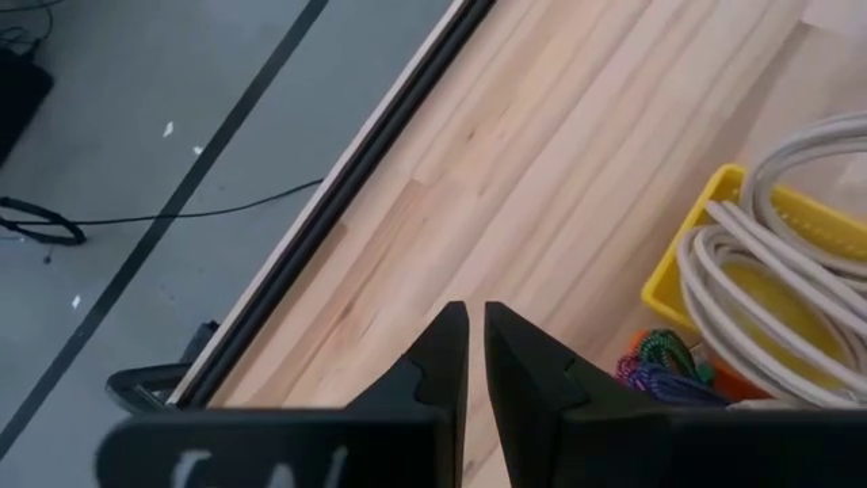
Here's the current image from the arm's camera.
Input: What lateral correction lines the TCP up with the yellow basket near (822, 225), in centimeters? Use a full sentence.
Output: The side-to-side move that centers the gripper on the yellow basket near (822, 225) is 25 centimeters right.
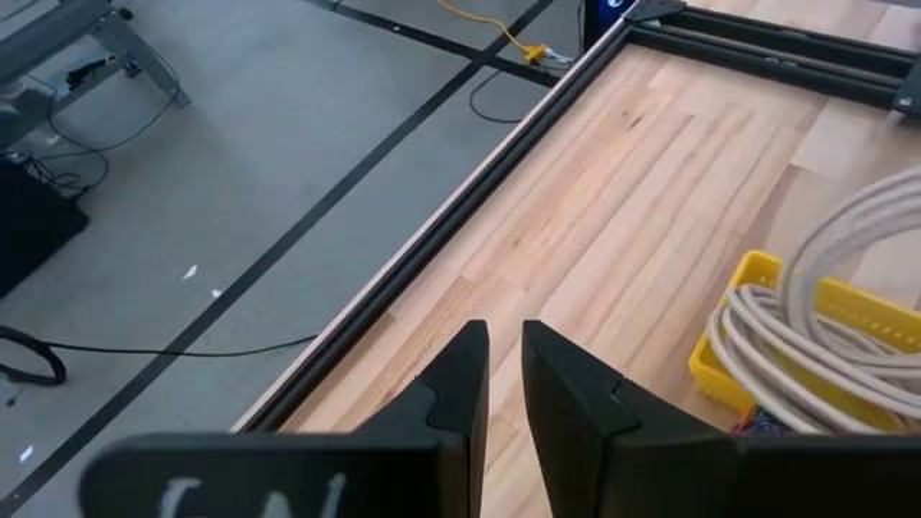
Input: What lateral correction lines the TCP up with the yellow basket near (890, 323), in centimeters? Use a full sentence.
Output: The side-to-side move that centers the gripper on the yellow basket near (890, 323) is 30 centimeters right.
